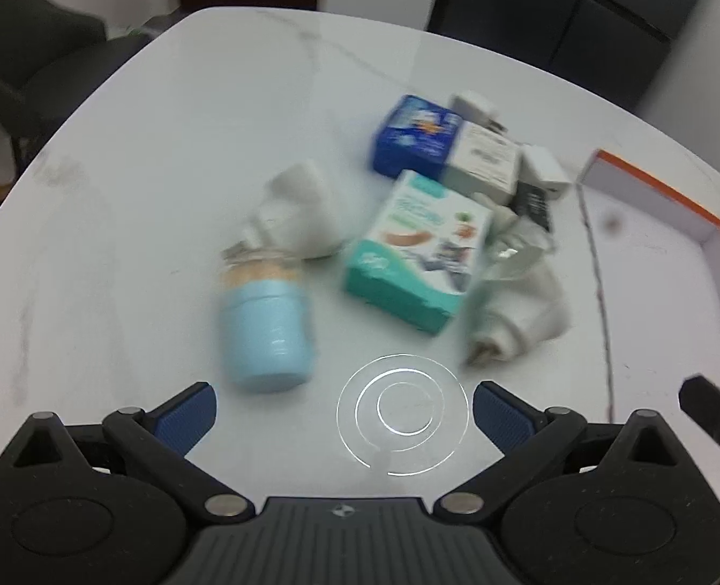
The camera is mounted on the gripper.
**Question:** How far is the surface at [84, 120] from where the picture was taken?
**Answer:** Roughly 31.1 cm

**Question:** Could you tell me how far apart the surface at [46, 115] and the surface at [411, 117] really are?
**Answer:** Roughly 88.9 cm

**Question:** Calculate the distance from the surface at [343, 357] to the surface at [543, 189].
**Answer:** Roughly 22.8 cm

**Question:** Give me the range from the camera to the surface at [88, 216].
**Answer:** Roughly 26.0 cm

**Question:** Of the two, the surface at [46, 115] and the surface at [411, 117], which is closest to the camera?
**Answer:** The surface at [411, 117]

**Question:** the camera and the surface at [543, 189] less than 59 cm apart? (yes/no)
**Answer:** Yes

